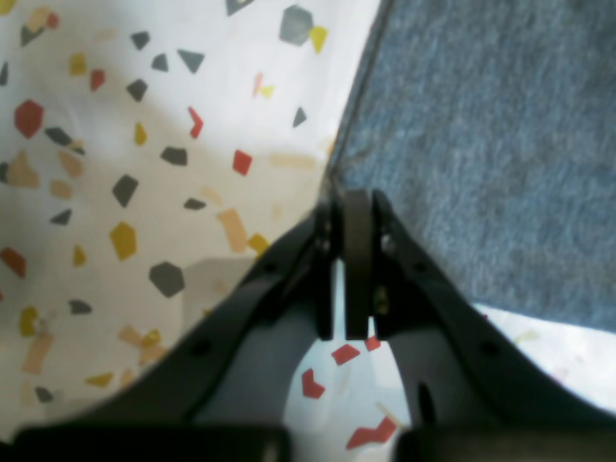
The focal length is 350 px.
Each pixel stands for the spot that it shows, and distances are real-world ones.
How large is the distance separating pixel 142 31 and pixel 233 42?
0.122 ft

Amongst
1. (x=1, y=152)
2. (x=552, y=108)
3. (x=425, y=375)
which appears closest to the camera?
(x=425, y=375)

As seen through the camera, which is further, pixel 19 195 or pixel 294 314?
pixel 19 195

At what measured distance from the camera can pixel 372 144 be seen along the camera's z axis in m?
0.13

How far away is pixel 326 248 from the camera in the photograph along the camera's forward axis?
0.323 feet

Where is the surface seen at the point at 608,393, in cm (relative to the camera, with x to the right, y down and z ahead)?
(12.2, 6.6, 12.6)

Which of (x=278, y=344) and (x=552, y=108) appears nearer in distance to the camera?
(x=278, y=344)

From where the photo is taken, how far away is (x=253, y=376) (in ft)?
0.23

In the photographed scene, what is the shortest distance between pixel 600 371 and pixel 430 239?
0.292 ft

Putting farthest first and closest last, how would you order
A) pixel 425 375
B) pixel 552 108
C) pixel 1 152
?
pixel 1 152, pixel 552 108, pixel 425 375

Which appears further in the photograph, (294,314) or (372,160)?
(372,160)

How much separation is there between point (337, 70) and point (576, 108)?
93 millimetres

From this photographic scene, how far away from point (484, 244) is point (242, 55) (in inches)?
4.68

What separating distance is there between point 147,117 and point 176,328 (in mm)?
87

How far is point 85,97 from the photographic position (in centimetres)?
15.3

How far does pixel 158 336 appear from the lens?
0.15 metres

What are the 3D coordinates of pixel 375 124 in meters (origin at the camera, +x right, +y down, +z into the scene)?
(0.026, -0.041, 0.133)

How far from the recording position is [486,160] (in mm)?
127

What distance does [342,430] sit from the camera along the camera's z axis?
0.14 m

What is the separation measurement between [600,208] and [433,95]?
7.8cm

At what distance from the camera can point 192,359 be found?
0.208ft

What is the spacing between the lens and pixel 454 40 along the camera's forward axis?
0.412ft

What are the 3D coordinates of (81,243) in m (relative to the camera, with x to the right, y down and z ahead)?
(-0.094, 0.005, 0.158)
